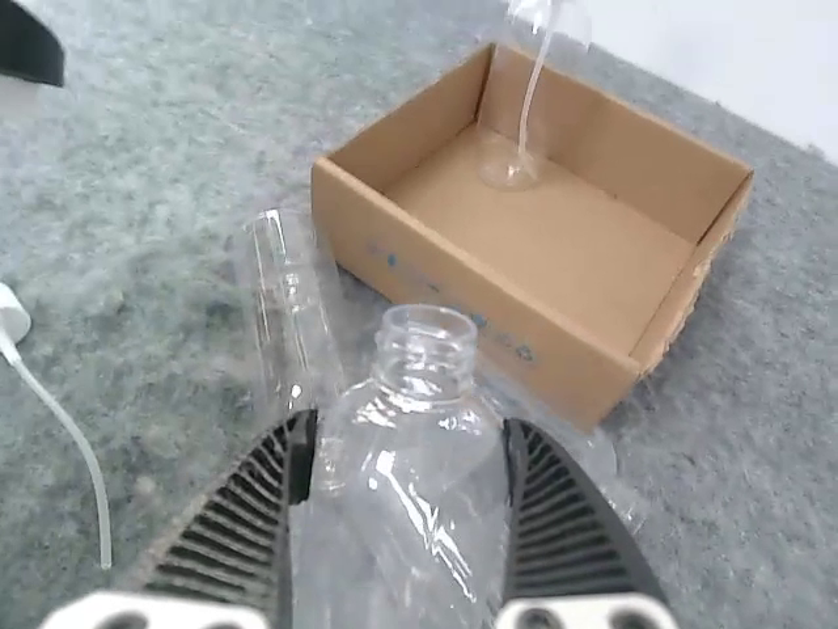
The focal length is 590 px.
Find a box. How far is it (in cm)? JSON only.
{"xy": [452, 282], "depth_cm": 28.3}
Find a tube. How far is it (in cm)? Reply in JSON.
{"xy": [71, 429], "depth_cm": 24.2}
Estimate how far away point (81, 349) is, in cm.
27.2
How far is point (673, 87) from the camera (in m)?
0.520
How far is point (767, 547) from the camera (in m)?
0.286
